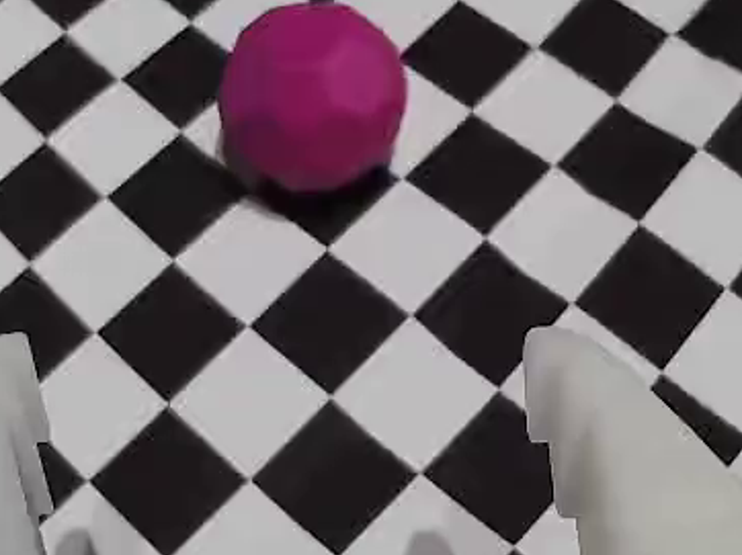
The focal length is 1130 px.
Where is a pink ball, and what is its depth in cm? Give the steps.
Pixel: (312, 97)
Endpoints: (312, 5), (312, 191)
Apparent size = 191 − 5 = 186 px
Actual size ≈ 3.2 cm
Distance = focal length × actual size / apparent size = 1130 × 3.2 / 186 = 19.4 cm
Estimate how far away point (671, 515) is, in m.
0.08
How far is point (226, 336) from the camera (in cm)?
19.4
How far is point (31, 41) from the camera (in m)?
0.23
